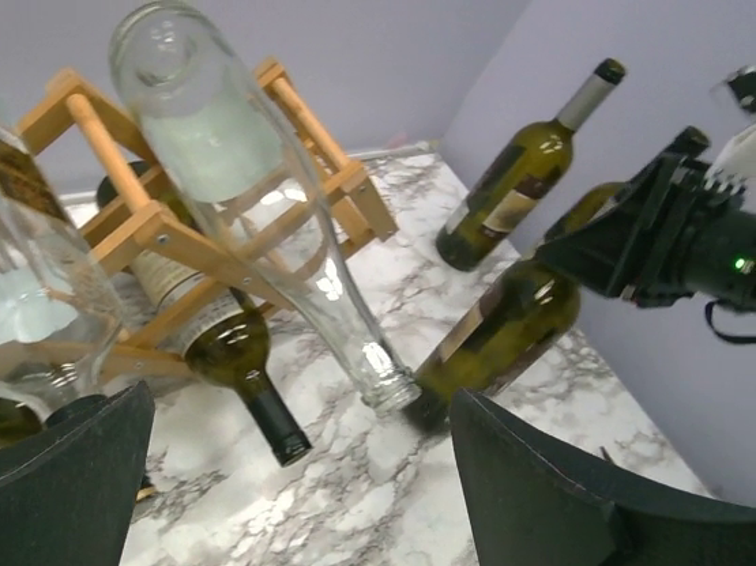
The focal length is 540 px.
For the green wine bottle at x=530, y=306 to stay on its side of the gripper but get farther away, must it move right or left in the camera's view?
right
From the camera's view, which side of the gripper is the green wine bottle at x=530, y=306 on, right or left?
right
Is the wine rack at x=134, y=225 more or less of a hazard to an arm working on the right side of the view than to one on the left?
less
